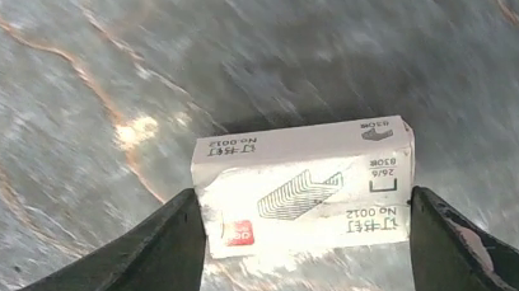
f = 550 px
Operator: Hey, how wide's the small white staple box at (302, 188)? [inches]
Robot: It's about 1.3 inches across.
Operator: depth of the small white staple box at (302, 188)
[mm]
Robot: 137 millimeters.
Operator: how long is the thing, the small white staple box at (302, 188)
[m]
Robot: I'd put the small white staple box at (302, 188) at 0.053 meters.
